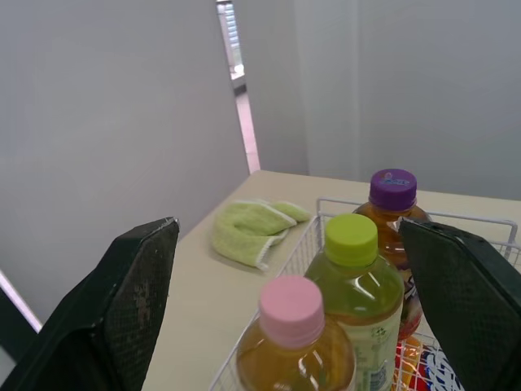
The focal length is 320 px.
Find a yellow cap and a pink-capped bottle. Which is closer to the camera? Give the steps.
Yellow cap: at (352, 234), depth ≈ 17.6 cm
Pink-capped bottle: at (294, 349), depth ≈ 14.6 cm
Depths: 14.6 < 17.6
Answer: pink-capped bottle
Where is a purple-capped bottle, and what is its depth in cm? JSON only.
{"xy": [393, 186], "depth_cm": 21.0}
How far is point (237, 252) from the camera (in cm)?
58.7
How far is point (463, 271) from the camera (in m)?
0.071
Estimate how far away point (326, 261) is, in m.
0.189
